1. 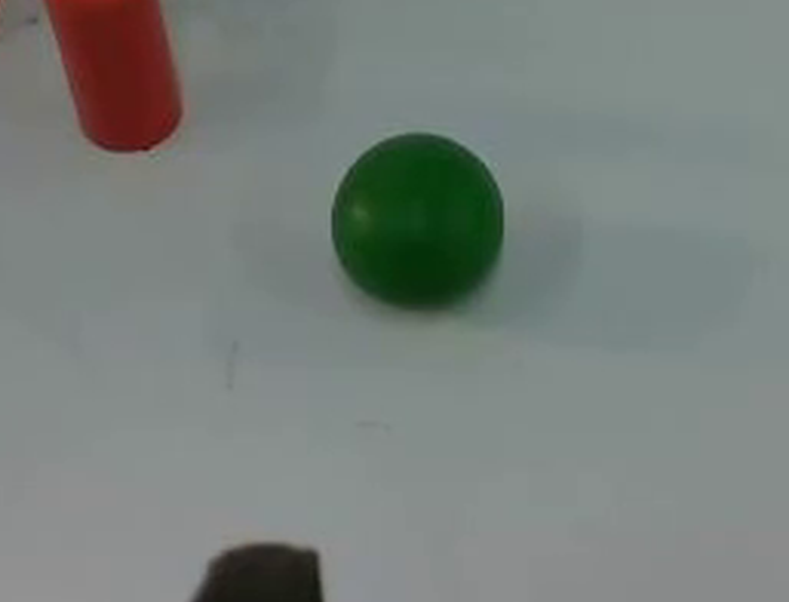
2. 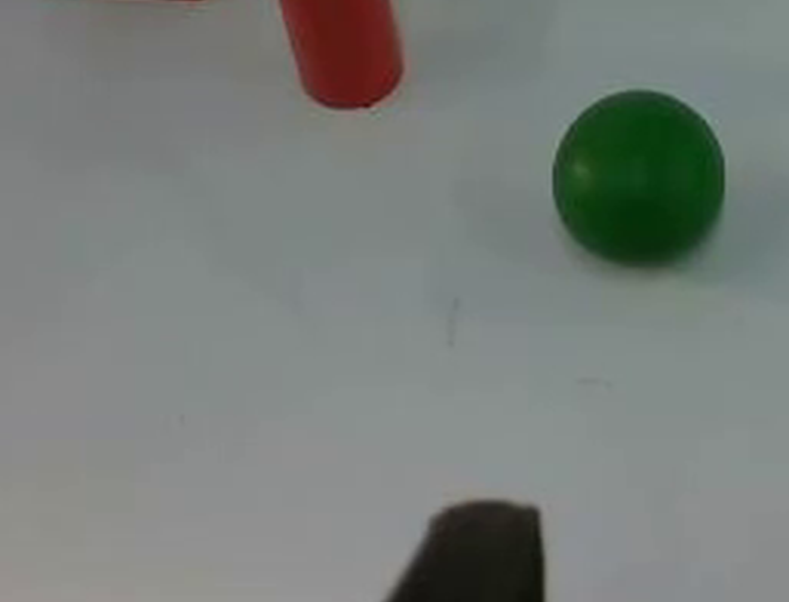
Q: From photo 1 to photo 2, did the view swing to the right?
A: no
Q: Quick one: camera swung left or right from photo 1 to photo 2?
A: left
